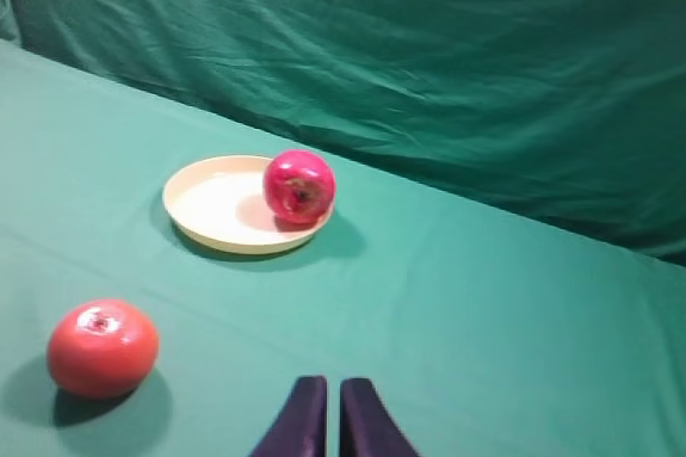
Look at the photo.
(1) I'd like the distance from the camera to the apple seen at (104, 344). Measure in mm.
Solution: The distance between the lens and the apple seen at (104, 344) is 486 millimetres.
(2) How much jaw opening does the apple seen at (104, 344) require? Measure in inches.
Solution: The real width of the apple seen at (104, 344) is roughly 2.9 inches.
